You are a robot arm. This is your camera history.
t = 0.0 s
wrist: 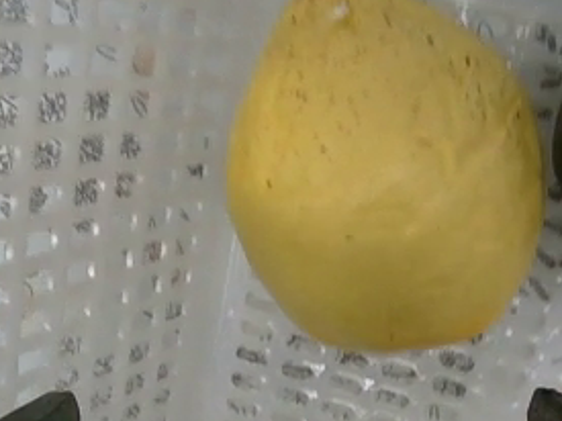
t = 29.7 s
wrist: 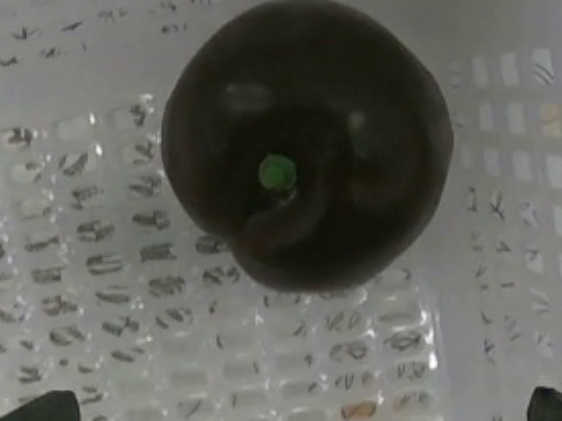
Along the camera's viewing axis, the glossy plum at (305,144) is 156 mm out.
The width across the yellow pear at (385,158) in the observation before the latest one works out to 72 mm.
